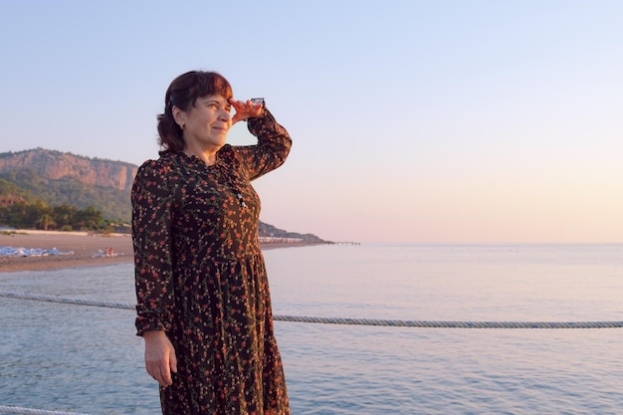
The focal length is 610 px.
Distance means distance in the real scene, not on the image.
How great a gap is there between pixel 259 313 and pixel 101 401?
5948 millimetres

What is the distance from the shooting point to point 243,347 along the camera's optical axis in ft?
5.81

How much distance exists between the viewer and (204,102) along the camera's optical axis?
6.18 feet

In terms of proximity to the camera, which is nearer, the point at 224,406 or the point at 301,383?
the point at 224,406

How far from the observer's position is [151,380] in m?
8.26

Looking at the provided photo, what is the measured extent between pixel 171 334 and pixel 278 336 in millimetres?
10022

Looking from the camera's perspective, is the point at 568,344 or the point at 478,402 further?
the point at 568,344

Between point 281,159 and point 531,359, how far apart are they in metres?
9.20

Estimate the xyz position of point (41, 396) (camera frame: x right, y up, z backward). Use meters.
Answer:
(-3.12, -2.18, -7.04)

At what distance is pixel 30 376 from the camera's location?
25.8 feet

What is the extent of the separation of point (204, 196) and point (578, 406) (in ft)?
23.6

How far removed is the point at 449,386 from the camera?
8.19 metres

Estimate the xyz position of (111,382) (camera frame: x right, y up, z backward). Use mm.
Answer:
(-2573, -2259, -7867)

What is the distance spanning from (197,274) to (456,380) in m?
7.55

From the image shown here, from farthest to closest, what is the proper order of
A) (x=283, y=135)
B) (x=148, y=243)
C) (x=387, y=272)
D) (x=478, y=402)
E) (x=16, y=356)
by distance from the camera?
(x=387, y=272)
(x=16, y=356)
(x=478, y=402)
(x=283, y=135)
(x=148, y=243)

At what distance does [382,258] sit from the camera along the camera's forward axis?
207ft

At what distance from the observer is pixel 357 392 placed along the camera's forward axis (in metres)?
7.73

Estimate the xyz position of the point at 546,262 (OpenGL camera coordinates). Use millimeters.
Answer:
(20522, -4773, -53188)

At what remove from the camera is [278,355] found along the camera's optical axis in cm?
193

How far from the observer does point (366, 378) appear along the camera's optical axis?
27.9 feet

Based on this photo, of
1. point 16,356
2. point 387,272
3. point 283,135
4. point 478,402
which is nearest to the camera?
point 283,135

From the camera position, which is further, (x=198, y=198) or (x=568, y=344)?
(x=568, y=344)

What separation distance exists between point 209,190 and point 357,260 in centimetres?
5493
